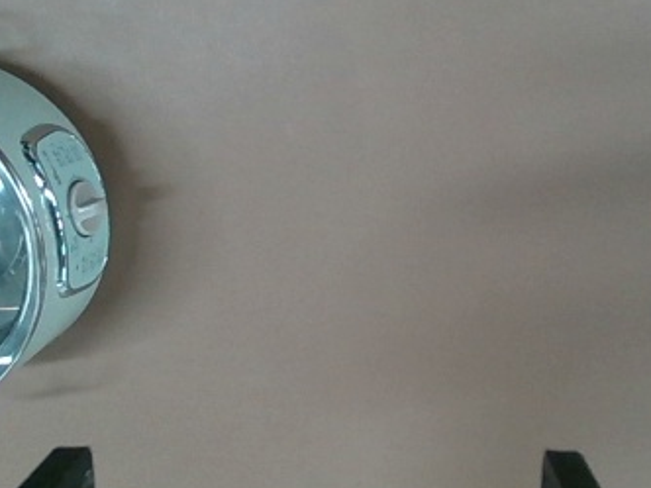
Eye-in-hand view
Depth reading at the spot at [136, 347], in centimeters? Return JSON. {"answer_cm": 67.0}
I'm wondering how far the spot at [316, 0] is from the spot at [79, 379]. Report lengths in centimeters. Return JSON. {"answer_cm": 38.4}
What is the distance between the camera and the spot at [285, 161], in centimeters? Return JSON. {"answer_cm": 61.4}
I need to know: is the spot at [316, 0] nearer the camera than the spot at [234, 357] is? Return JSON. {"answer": true}
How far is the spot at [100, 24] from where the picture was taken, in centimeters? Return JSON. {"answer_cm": 59.6}
